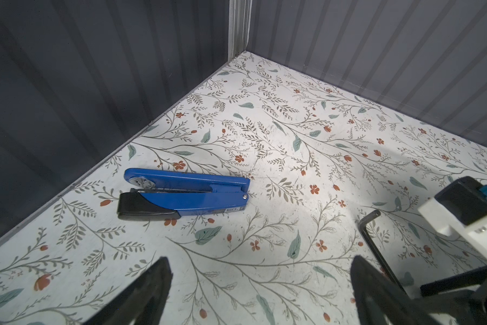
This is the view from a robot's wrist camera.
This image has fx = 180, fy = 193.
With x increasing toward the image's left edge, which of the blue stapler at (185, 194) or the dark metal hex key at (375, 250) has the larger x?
the blue stapler
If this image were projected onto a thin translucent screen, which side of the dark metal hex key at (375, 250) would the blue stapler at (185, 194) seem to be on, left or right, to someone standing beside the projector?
left
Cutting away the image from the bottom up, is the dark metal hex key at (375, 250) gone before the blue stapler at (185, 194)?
yes
